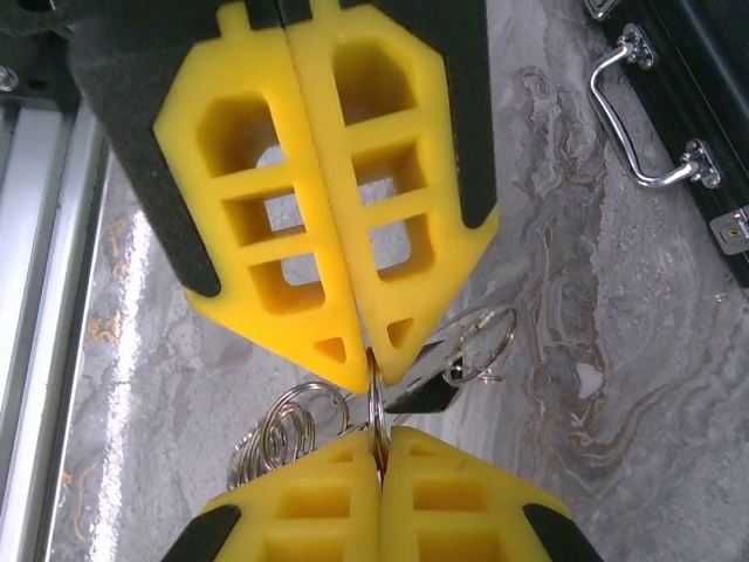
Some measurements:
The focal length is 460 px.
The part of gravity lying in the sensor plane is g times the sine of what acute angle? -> 17°
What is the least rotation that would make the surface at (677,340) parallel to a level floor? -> 0°
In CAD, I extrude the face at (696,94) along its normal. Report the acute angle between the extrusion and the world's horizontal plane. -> 2°
